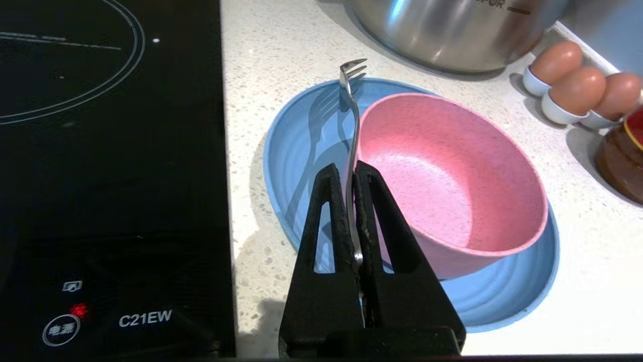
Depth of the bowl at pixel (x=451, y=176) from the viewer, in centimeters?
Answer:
The camera's distance to the bowl at pixel (x=451, y=176) comes out to 23.7 cm.
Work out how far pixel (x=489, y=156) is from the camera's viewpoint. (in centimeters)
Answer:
The distance between the lens and pixel (x=489, y=156) is 21.8 cm.
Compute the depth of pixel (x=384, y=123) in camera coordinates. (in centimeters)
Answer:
From the viewpoint of this photo, pixel (x=384, y=123) is 21.9 cm away.
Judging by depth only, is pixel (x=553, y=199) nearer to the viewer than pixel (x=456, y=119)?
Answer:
nope
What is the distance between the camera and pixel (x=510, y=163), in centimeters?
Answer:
The z-distance from the camera to pixel (x=510, y=163) is 20.7 cm.
